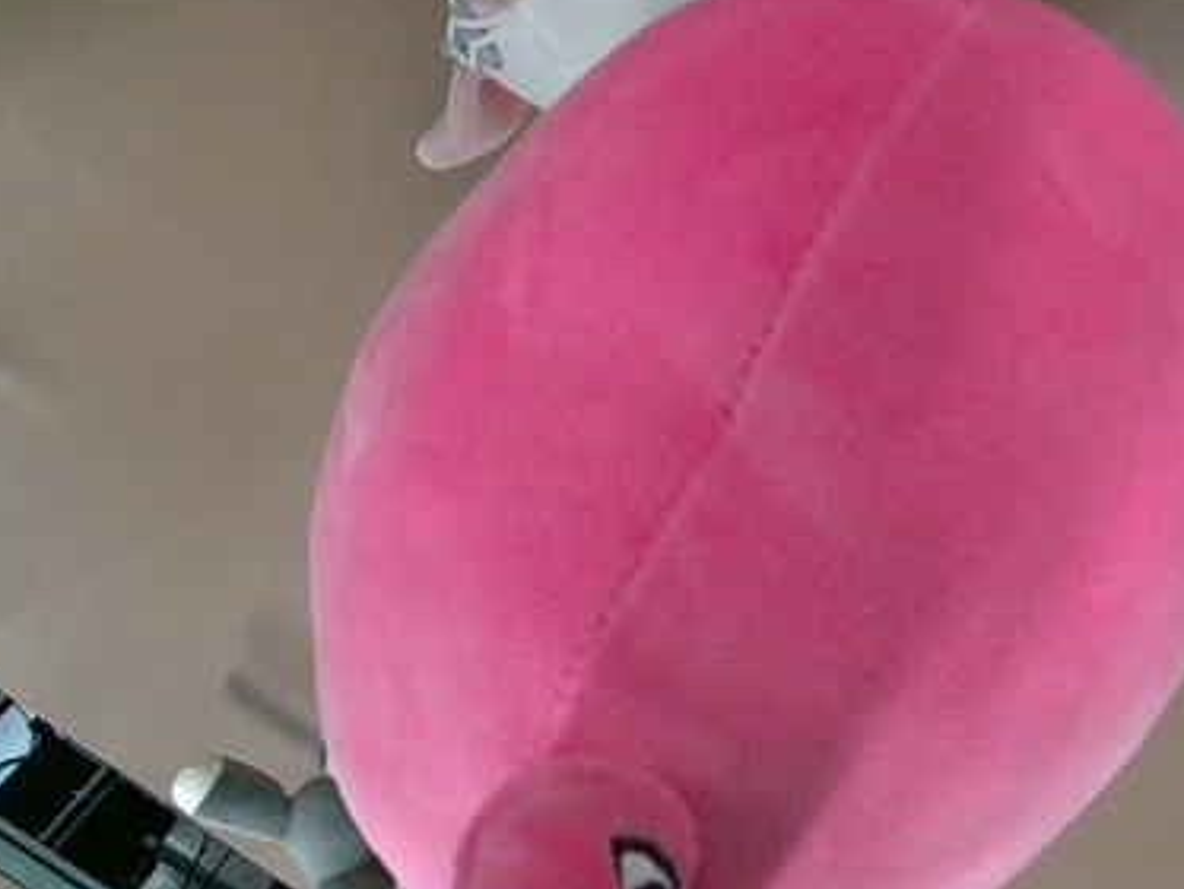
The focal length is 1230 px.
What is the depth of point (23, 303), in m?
0.790
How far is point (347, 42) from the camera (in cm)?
54.6
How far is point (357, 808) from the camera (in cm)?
17.4
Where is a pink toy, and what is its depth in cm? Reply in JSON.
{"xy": [779, 496], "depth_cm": 14.0}
